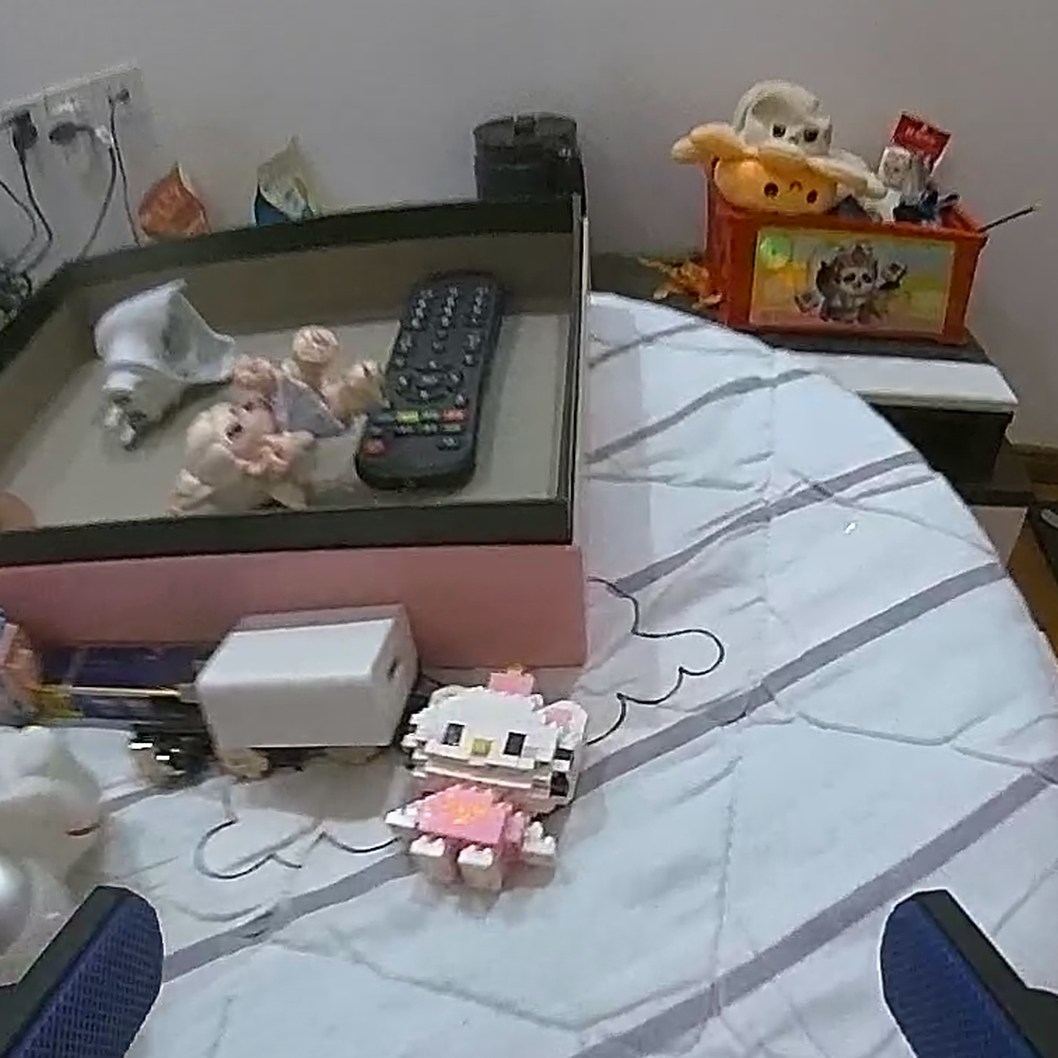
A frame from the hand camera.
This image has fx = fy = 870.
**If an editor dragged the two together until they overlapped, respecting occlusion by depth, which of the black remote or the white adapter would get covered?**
The black remote

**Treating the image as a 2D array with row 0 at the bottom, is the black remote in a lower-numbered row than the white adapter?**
No

